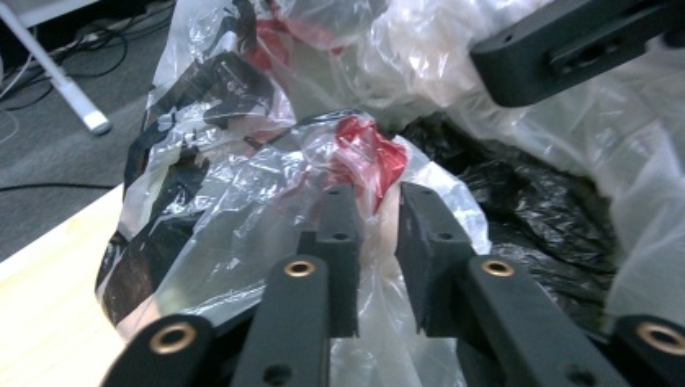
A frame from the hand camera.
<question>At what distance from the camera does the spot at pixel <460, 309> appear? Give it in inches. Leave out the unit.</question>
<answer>2.9</answer>
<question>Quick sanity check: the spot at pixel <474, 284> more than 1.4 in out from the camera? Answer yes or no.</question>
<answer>Yes</answer>
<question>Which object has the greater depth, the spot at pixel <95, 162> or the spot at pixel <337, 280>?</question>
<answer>spot at pixel <95, 162></answer>
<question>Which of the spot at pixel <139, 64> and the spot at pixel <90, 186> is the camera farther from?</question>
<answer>spot at pixel <139, 64></answer>
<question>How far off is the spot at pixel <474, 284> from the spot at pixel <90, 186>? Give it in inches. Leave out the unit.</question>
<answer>53.7</answer>
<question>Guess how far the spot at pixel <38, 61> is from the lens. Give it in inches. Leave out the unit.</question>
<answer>56.1</answer>
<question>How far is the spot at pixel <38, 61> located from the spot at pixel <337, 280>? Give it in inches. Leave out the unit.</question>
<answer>75.5</answer>
